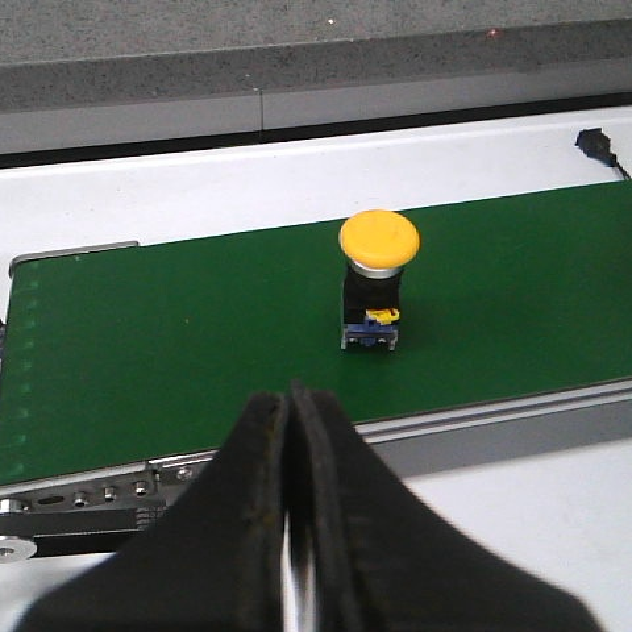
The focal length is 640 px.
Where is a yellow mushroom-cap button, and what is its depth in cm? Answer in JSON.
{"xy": [379, 240], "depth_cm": 30.1}
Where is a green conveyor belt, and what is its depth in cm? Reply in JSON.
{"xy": [552, 290], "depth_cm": 38.1}
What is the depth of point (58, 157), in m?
0.579
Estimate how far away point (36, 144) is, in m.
0.567
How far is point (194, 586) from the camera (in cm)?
6.1
